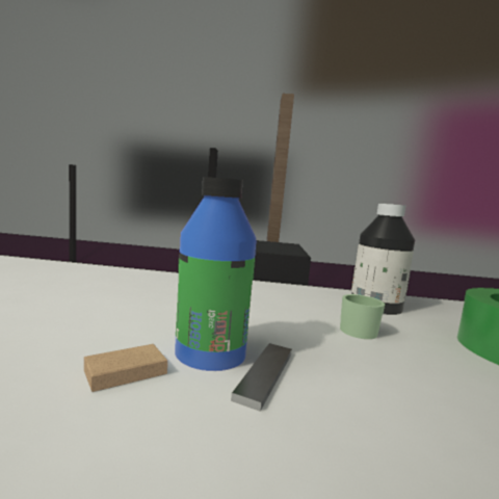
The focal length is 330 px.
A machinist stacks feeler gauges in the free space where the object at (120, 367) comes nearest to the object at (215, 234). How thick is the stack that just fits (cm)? 1.5cm
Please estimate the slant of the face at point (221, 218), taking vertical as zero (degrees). 30°
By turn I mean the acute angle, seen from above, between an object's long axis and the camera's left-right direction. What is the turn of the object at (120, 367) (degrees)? 37°
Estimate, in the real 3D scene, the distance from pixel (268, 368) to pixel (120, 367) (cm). 10.3cm
